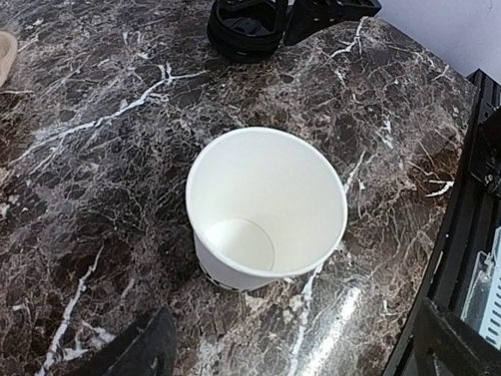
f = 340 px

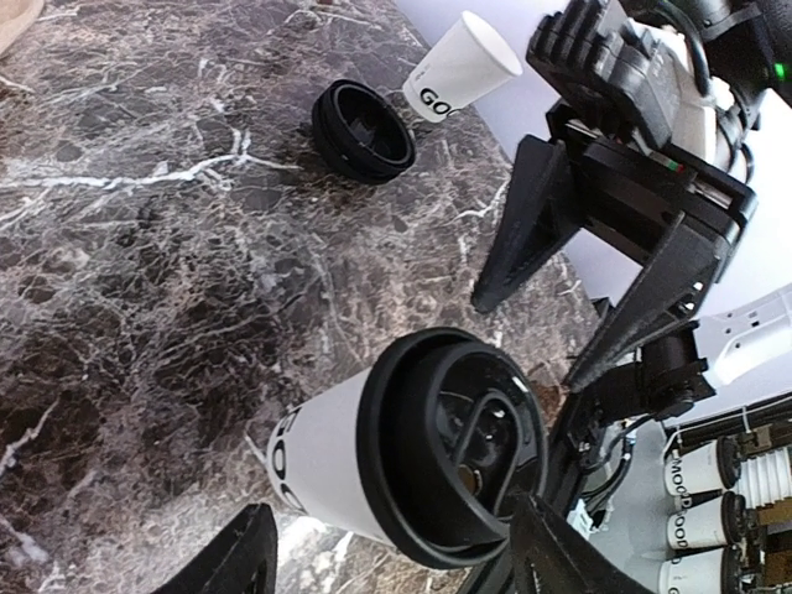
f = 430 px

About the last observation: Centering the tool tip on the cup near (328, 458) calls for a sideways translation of 2.3 cm left.
